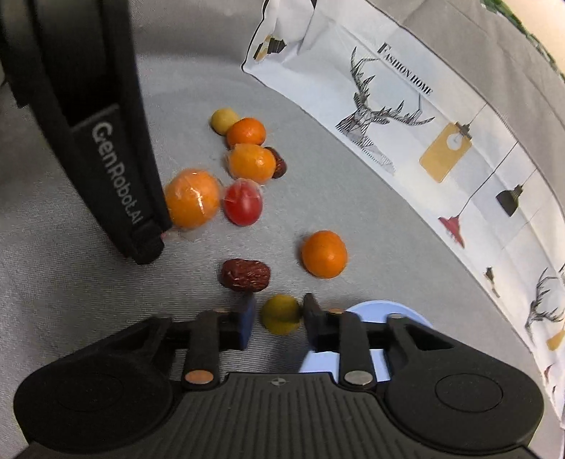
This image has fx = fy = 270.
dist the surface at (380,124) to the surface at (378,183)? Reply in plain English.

About 15.2 cm.

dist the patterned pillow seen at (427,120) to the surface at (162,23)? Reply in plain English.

About 45.4 cm.

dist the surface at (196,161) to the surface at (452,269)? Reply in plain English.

About 37.9 cm.

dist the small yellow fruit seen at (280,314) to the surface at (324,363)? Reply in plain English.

About 5.2 cm.

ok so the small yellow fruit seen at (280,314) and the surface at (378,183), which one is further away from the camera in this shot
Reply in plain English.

The surface at (378,183) is more distant.

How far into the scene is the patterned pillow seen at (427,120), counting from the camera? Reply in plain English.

42.4 cm or so.

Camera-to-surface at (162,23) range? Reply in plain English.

About 20.1 cm from the camera.

